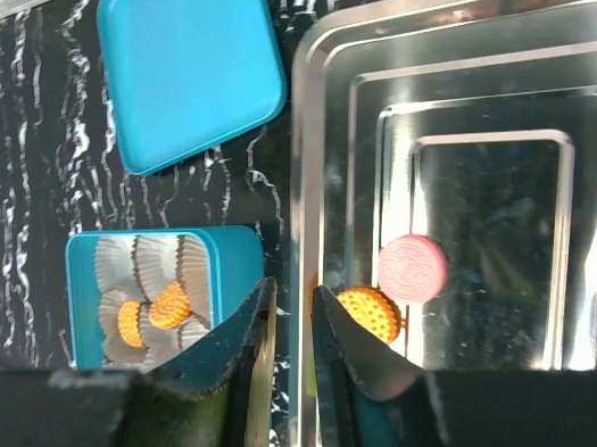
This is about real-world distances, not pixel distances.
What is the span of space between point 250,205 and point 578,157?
0.23m

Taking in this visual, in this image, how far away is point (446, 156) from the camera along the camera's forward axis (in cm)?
27.6

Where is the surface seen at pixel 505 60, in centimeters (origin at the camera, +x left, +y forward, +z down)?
(-11.8, 25.6, -9.3)

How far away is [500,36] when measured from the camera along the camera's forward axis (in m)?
0.26

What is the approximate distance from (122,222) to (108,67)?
0.498 ft

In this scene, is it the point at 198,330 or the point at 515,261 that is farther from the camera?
the point at 198,330

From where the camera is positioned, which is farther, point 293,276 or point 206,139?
point 206,139

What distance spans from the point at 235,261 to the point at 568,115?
0.743 ft

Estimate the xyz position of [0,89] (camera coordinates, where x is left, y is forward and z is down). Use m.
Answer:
(0.386, 0.572, -0.173)

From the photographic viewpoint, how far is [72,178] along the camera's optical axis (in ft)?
1.62

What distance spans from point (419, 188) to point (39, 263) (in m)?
0.48

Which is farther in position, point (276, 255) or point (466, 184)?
point (276, 255)

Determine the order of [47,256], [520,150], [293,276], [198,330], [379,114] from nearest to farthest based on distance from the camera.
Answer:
[520,150]
[379,114]
[293,276]
[198,330]
[47,256]

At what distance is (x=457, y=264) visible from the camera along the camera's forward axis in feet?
0.90

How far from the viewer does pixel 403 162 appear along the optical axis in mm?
291

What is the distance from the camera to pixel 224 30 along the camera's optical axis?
36.3cm

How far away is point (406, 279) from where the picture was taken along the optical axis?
11.23 inches

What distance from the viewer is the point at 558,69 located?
24.2 centimetres

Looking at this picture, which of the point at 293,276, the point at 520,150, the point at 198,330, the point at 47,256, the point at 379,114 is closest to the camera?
the point at 520,150

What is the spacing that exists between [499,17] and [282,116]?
0.16m

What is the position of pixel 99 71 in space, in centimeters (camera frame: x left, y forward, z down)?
(20.5, 45.8, -15.7)

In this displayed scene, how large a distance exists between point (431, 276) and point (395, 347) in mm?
58

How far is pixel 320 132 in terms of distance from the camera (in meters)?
0.32
